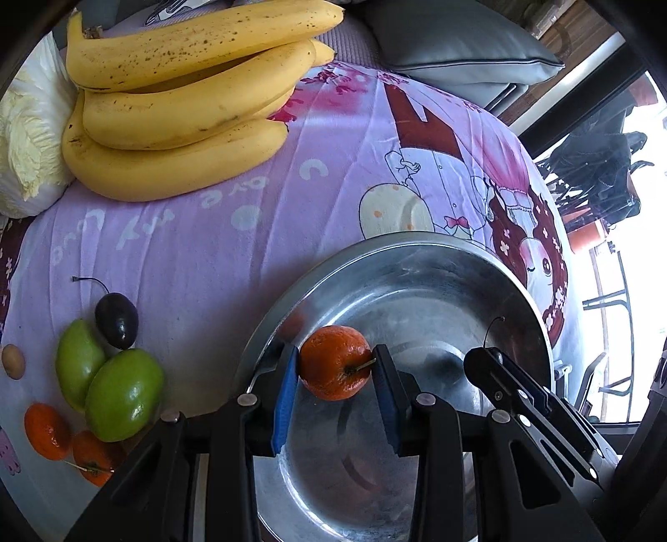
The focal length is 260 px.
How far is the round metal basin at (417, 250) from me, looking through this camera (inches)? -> Around 5.5 in.
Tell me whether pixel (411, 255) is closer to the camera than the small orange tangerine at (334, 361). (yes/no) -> No.
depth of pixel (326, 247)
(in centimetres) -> Around 14.9 cm.
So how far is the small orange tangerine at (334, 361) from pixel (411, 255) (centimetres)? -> Around 7.4 cm.
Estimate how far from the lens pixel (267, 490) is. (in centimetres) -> Around 9.8 cm.
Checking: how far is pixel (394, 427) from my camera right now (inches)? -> Around 2.9 in.
